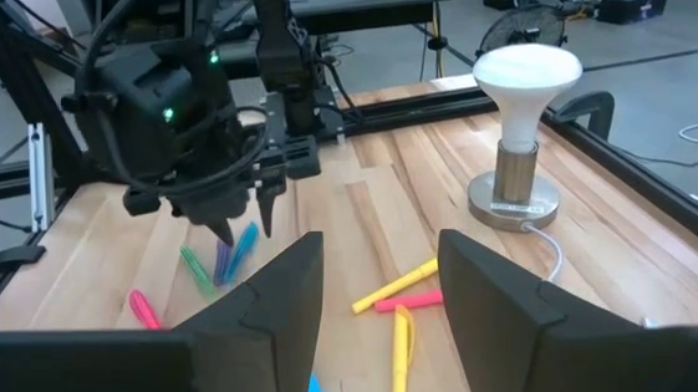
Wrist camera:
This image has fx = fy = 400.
Suppose the photo fades out column by column, beginning on the right. Is the blue marker located at (243,249) gone before the middle of the picture? No.
If this photo were mirrored by mistake, on which side of the pink marker located at (426,299) would the blue marker located at (243,249) appear, right or left? Right.
